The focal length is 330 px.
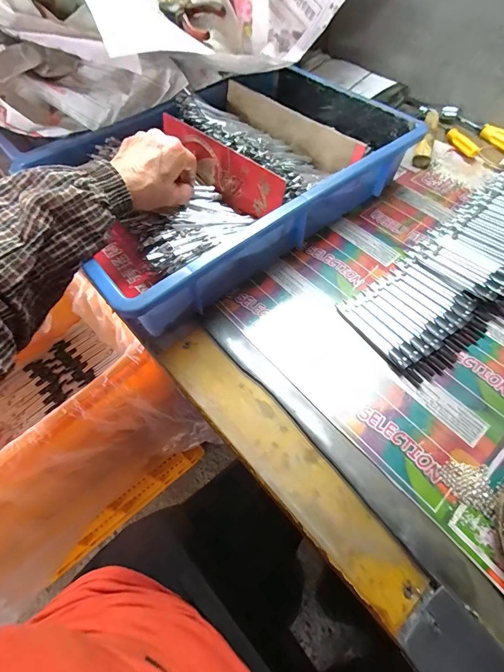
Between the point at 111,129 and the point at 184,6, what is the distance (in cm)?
25.5

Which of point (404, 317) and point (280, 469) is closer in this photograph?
point (280, 469)

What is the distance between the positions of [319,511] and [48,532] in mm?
471

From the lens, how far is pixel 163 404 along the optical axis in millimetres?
566

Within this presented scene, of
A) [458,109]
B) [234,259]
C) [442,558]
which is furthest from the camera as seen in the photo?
[458,109]

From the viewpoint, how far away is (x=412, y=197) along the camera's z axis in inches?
17.98

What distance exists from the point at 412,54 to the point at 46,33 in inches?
21.94

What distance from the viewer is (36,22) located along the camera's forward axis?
344mm

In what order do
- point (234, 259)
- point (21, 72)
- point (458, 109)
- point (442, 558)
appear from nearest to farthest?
point (442, 558), point (234, 259), point (21, 72), point (458, 109)

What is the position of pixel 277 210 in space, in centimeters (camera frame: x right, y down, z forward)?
(2.6, -12.6, 33.1)

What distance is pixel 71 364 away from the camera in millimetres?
741

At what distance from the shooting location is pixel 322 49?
623 millimetres

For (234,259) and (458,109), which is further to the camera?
(458,109)

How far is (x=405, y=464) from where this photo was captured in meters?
0.28

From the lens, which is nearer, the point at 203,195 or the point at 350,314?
the point at 350,314

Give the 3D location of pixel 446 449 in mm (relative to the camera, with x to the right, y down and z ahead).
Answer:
(167, 97, 282)

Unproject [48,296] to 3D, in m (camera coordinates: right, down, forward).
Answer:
(-0.191, -0.037, 0.307)

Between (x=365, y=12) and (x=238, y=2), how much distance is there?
28.5 centimetres

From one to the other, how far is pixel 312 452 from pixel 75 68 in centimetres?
54.7

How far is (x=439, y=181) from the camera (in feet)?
1.54

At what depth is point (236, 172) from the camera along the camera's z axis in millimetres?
393

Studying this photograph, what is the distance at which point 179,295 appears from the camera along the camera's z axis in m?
0.30

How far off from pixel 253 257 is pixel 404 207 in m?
0.24
